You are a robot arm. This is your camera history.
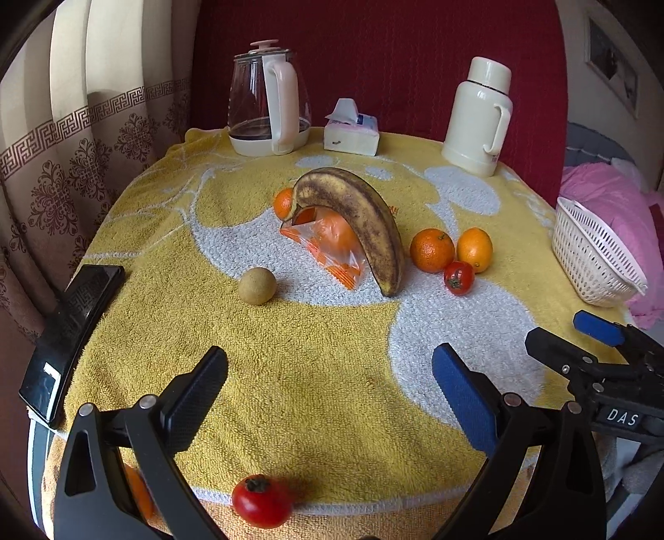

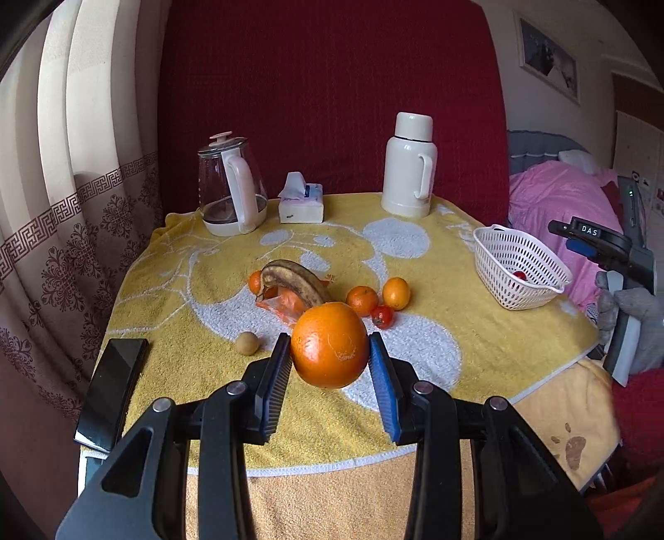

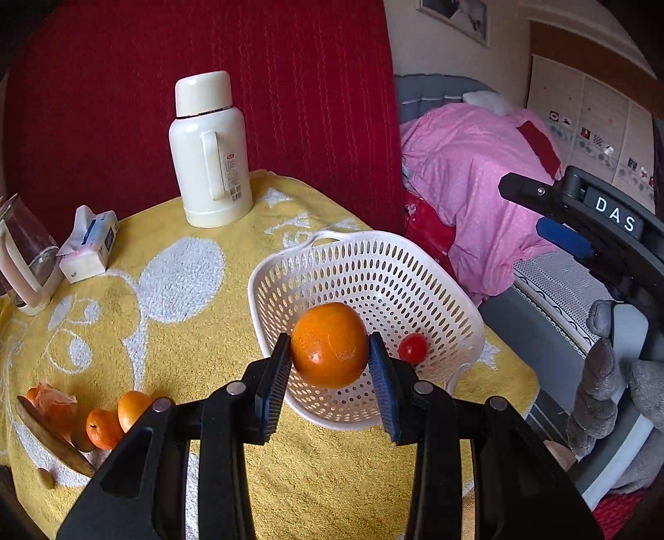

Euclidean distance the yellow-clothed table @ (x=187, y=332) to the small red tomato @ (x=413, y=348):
0.228 m.
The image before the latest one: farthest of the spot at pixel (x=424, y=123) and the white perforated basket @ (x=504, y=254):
The spot at pixel (x=424, y=123).
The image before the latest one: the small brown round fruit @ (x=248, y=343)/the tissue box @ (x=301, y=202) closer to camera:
The small brown round fruit.
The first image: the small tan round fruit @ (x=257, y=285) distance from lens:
0.172 m.
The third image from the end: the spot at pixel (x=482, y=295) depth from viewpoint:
0.200 m.
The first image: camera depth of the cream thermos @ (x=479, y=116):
0.345 m.
